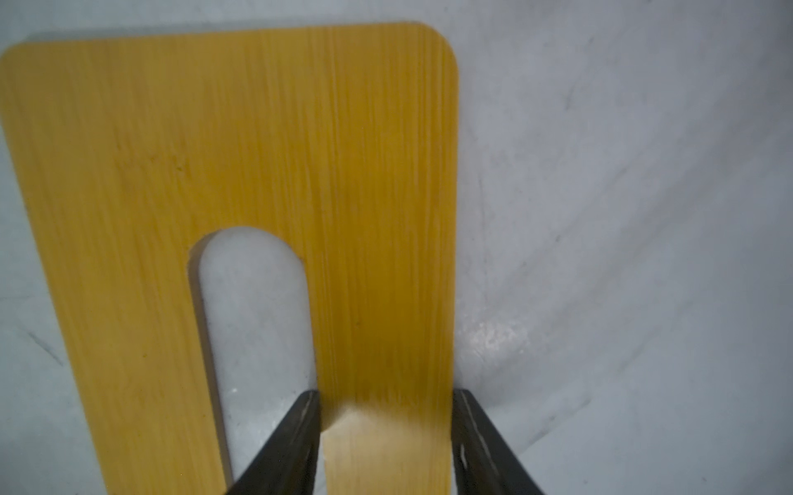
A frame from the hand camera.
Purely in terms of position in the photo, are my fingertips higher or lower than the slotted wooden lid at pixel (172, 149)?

Lower.

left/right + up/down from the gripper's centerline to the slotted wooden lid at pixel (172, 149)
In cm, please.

Left 6.1 centimeters, up 7.6 centimeters.

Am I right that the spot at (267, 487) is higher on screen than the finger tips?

No.

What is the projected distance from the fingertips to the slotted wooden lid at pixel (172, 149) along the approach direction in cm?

1.8 centimeters.

